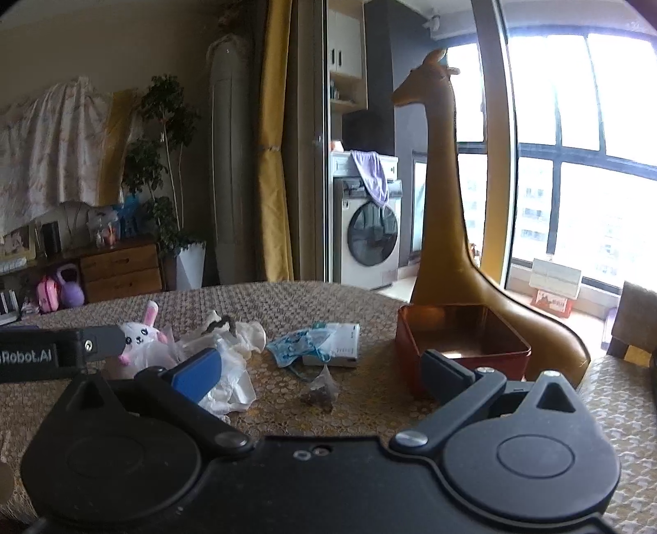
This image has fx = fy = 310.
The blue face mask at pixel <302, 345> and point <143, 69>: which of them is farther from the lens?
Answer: Farther: point <143, 69>
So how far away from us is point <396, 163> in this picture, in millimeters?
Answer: Around 2143 mm.
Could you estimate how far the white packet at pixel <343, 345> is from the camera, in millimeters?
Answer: Roughly 472 mm from the viewpoint.
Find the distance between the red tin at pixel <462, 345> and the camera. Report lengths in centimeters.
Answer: I'd say 51.2 cm.
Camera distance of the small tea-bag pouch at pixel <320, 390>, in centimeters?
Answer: It's about 38.4 cm away.
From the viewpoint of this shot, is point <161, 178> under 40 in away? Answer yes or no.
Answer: no
